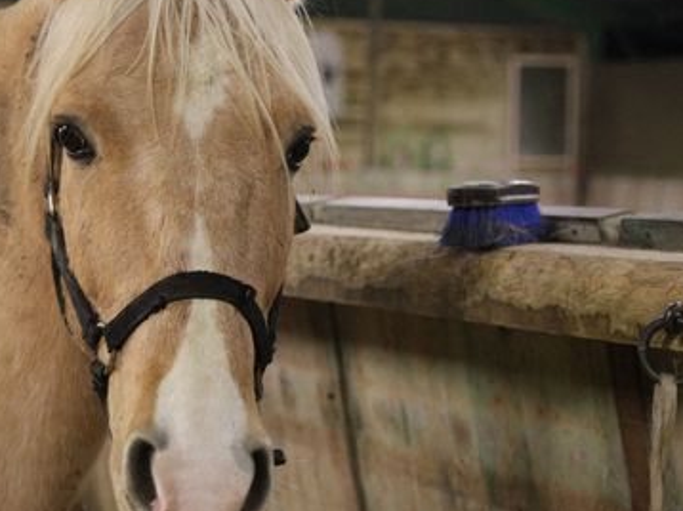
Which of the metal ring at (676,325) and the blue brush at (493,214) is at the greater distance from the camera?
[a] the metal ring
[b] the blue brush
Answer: b
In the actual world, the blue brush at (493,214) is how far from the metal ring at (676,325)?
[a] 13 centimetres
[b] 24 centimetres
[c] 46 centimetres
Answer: c
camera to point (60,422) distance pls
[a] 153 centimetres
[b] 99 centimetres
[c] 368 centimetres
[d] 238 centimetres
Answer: d
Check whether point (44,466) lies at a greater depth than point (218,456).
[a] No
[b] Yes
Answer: b
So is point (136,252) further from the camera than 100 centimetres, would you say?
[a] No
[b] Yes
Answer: b
